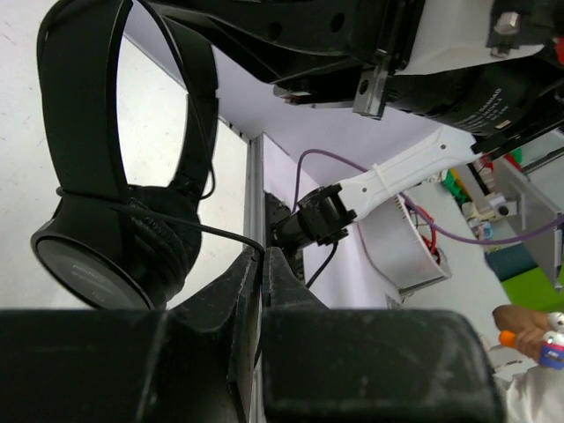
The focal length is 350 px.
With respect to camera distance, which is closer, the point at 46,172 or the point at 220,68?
the point at 46,172

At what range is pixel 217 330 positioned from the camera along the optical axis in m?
0.049

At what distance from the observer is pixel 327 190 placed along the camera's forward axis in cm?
53.2

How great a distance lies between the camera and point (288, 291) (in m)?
0.092

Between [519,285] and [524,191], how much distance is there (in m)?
1.684

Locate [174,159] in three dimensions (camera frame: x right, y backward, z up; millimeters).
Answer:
(-147, -503, 81)

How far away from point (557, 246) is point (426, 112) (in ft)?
2.389

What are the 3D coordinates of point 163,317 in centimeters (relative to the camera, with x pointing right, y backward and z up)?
(-1.2, -3.6, -1.1)

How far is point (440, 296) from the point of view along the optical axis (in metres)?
2.296

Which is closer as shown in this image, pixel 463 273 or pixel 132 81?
pixel 132 81

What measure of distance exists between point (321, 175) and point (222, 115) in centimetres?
30.9

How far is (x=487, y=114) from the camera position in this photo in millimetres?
193

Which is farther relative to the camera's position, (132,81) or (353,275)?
(353,275)

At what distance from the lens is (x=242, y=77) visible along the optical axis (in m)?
0.681

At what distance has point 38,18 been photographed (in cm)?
42.6

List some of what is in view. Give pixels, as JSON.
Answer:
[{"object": "thin black cord", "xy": [226, 234]}, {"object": "round padded earcup", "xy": [104, 254]}]

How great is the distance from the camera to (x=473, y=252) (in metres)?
2.337

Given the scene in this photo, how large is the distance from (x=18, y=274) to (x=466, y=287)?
2483 mm
